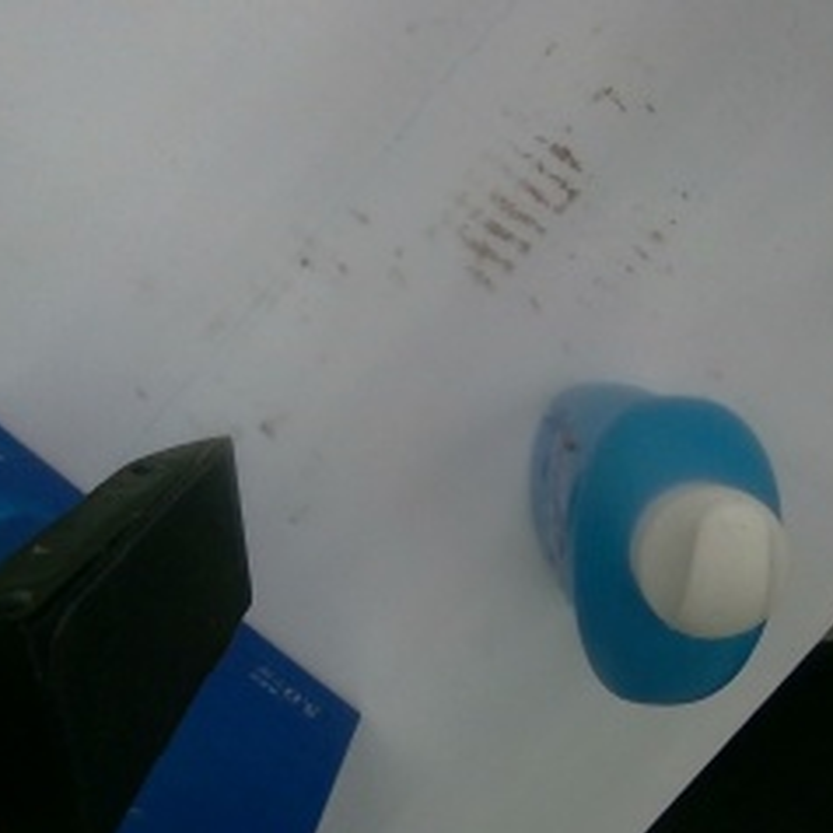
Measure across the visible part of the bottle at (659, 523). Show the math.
Actual size ~ 7.8 cm
Edges: (659, 397), (659, 701)
Size in pixels = 701 - 397 = 304 px
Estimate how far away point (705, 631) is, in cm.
16.0
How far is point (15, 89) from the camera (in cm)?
33.1
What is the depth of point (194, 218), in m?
0.335
